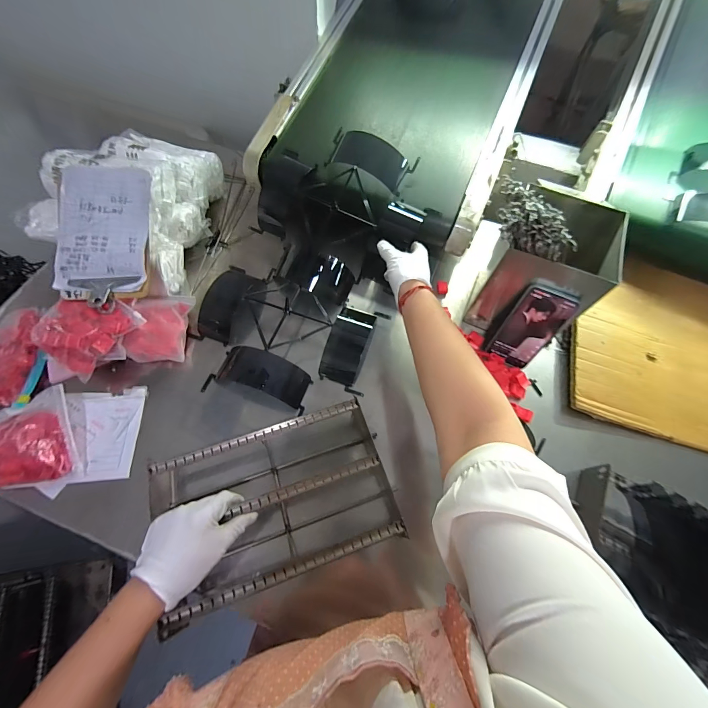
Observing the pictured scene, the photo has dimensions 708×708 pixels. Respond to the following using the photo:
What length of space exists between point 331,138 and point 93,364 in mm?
602

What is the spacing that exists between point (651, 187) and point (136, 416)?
1.032 metres

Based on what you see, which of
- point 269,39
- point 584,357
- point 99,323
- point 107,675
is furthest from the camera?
point 269,39

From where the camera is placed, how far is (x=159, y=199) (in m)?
0.571

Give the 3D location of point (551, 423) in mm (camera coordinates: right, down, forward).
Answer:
(366, 129, 593)

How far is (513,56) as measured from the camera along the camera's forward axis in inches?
27.63

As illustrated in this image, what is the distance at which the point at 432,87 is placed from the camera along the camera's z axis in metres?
0.702

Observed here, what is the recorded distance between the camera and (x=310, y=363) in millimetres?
577

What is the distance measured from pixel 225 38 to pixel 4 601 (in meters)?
2.073

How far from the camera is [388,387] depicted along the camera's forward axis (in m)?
0.710

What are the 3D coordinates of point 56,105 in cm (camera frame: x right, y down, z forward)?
(-112.2, -93.8, 120.8)

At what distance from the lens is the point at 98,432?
506mm

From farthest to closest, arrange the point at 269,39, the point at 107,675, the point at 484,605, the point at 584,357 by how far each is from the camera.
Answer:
the point at 269,39 > the point at 584,357 > the point at 107,675 > the point at 484,605

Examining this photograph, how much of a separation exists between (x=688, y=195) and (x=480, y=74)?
1.592ft

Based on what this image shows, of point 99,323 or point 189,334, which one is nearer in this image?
point 99,323

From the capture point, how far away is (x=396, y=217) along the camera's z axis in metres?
0.575

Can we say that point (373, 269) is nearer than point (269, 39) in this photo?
Yes

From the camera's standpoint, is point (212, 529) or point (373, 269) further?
point (373, 269)

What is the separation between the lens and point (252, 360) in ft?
1.842

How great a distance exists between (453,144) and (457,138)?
0.75 inches

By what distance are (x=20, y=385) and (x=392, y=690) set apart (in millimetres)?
659

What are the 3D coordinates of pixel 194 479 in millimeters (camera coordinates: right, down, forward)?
(-251, 197, 501)

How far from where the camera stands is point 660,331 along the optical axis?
2.023 feet
